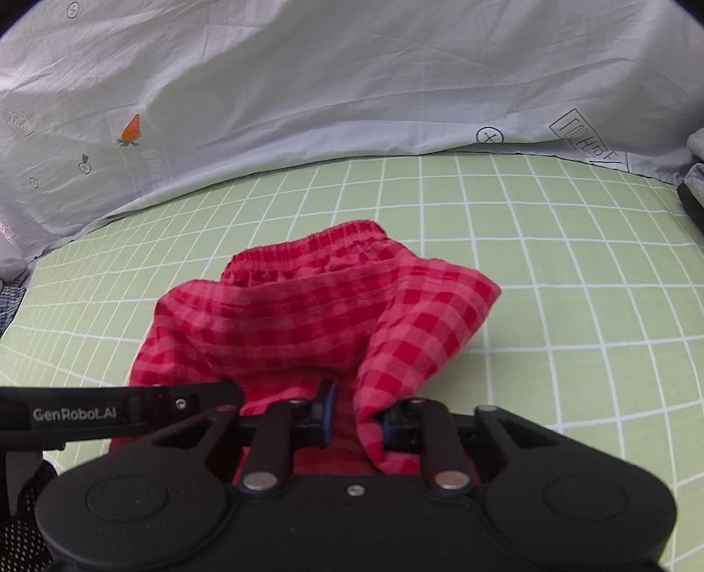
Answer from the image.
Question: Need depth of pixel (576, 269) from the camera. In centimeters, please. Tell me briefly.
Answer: Approximately 18.7 cm.

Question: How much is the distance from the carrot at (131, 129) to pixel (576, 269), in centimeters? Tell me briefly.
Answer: Around 50.6 cm.

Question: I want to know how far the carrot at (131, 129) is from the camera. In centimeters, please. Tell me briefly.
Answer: Somewhere near 30.4 cm.

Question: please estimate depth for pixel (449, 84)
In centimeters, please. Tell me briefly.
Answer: The camera is 25.9 cm from pixel (449, 84).

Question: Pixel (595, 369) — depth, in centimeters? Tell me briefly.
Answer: About 14.4 cm from the camera.

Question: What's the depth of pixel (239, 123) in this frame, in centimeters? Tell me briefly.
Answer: I'd say 32.2 cm.

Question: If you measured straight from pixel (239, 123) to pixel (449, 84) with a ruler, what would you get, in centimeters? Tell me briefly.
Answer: About 23.7 cm, straight-line.

